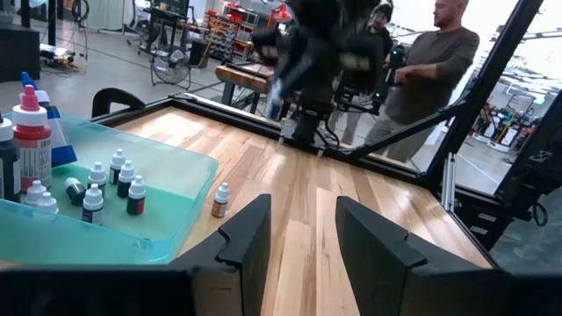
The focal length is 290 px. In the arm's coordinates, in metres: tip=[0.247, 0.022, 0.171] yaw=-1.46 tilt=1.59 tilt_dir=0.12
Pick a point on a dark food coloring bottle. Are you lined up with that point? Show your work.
Dark food coloring bottle: at (137, 191)
Spot straight below the gripper: below the picture
Gap right in the picture ~ -0.148 m
Gap up in the picture ~ 0.200 m
Picture right, in the arm's axes = (cos(yaw), sin(yaw)) = (cos(-1.46), sin(-1.46)) = (0.111, -0.994)
Picture up, in the arm's axes = (-sin(yaw), cos(yaw)) = (0.994, 0.111)
Move = gap right * picture right + gap up * picture up = -0.148 * (0.111, -0.994) + 0.200 * (0.994, 0.111) = (0.182, 0.169) m
Target = tip + move = (0.247, 0.022) + (0.182, 0.169) = (0.429, 0.191) m
Distance to move = sqrt(0.182**2 + 0.169**2) = 0.248 m
Lined up (within 0.02 m)? 0.248 >= 0.02, so no
